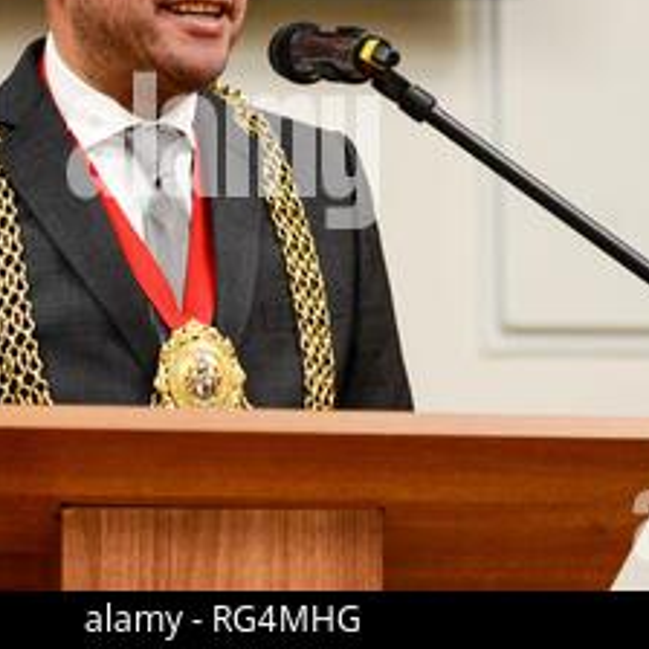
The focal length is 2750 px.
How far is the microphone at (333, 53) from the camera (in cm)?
296.1
